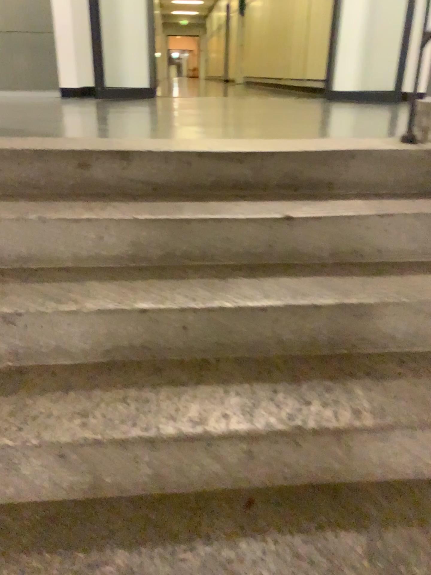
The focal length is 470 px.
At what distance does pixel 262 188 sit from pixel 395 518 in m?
1.10

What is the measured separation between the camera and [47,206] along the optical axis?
4.85 feet

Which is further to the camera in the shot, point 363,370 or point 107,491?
point 363,370

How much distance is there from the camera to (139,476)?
3.44 ft

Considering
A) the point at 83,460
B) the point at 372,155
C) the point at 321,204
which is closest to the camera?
the point at 83,460

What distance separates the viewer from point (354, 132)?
95.2 inches

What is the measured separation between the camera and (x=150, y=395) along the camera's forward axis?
115 centimetres

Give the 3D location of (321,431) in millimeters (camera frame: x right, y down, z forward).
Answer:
(238, 336, 1055)

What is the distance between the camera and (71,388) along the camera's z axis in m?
1.16

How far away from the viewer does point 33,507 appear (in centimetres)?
104

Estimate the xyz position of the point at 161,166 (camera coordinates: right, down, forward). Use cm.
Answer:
(-19, -41, 168)

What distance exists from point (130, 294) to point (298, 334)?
48 centimetres

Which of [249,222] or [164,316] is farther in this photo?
[249,222]

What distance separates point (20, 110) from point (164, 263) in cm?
178

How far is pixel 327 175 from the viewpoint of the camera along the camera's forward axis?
1.73m

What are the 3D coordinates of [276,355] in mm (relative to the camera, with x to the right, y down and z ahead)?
(168, 202, 1291)

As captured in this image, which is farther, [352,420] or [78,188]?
[78,188]

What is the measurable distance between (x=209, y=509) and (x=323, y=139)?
5.00 feet

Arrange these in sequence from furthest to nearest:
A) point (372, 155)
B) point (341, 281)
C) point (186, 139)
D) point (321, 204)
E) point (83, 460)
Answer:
point (186, 139) → point (372, 155) → point (321, 204) → point (341, 281) → point (83, 460)

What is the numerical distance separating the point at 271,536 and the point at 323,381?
1.29 feet

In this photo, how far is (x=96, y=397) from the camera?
1.13m

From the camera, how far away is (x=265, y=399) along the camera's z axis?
1.14m

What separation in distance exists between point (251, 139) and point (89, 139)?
0.65 metres
